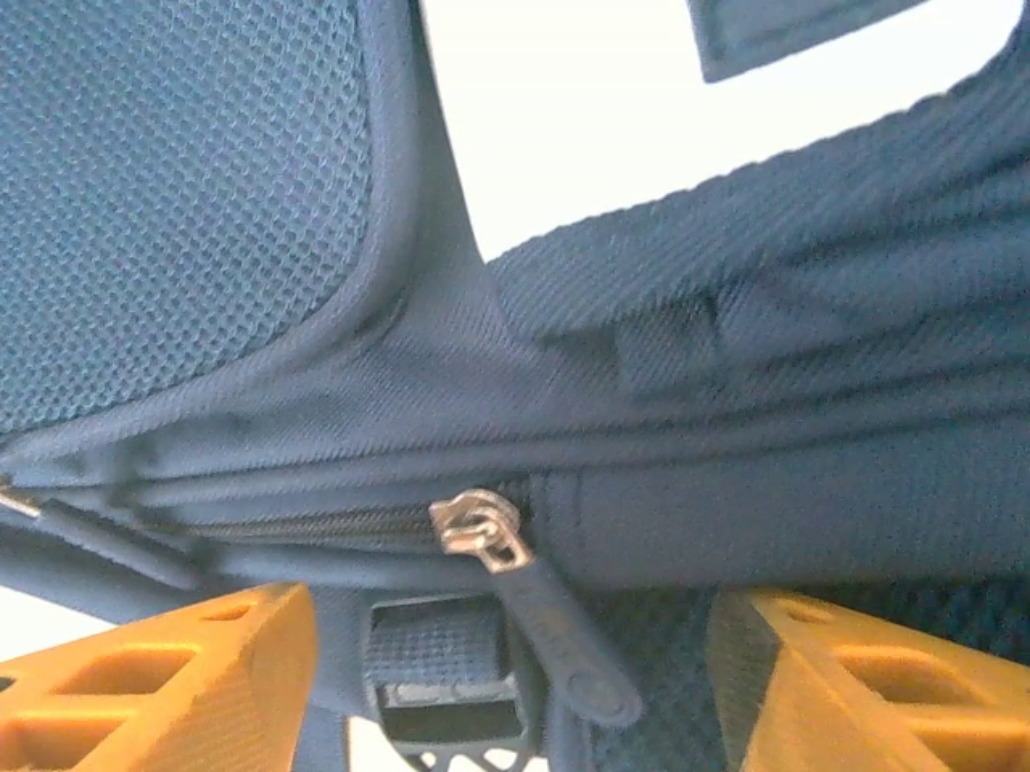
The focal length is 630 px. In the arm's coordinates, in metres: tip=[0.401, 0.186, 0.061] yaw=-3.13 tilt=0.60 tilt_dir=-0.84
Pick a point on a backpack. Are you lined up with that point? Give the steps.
Backpack: pixel (749, 377)
Spot straight below the gripper: (524, 623)
Offset right in the picture ~ 0.032 m
Offset up in the picture ~ 0.037 m
Picture right, in the arm's axes = (cos(yaw), sin(yaw)) = (cos(-3.13), sin(-3.13)) = (-1.000, -0.012)
Picture up, in the arm's axes = (-sin(yaw), cos(yaw)) = (0.012, -1.000)
Move = offset right * picture right + offset up * picture up = 0.032 * (-1.000, -0.012) + 0.037 * (0.012, -1.000) = (-0.032, -0.037) m
Goal = tip + move = (0.401, 0.186) + (-0.032, -0.037) = (0.369, 0.149) m
Distance to move = sqrt((-0.032)**2 + (-0.037)**2) = 0.049 m
Lined up (within 0.02 m)? 0.049 >= 0.02, so no
